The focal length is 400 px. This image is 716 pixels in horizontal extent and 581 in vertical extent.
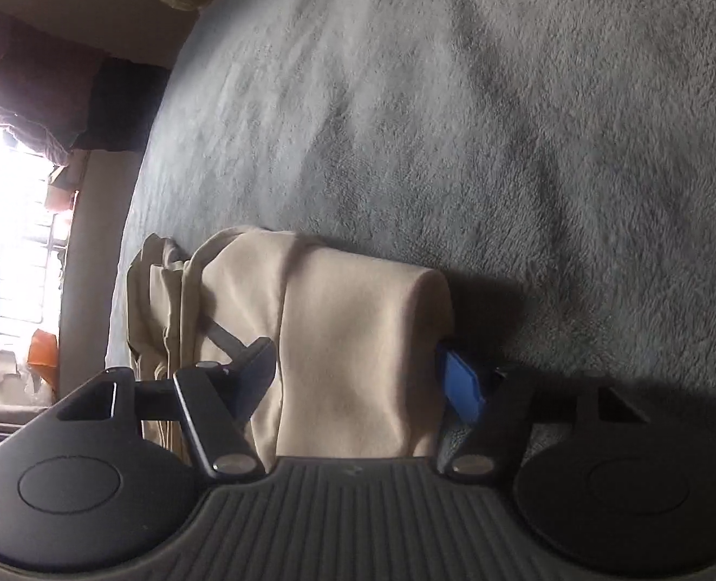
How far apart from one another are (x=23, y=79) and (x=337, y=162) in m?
1.22

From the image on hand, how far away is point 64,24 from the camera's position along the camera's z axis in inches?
36.62

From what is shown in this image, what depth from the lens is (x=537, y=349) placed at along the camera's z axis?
0.433 ft

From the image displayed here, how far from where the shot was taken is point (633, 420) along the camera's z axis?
2.71 inches

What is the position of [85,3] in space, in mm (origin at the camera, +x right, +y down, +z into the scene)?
(-992, -1009, 936)

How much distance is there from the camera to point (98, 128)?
100.7 cm

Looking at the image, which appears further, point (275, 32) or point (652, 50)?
point (275, 32)

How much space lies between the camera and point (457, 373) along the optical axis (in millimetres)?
108

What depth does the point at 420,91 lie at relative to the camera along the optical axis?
0.606ft

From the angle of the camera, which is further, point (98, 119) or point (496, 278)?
point (98, 119)

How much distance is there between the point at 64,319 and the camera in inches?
55.39

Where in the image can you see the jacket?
(347, 352)

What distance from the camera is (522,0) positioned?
0.470 feet

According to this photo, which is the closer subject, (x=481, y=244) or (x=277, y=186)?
(x=481, y=244)

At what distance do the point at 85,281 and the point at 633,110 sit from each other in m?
1.78

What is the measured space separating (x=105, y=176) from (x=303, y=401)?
1542mm

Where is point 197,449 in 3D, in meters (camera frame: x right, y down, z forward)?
(-0.028, 0.028, 0.063)
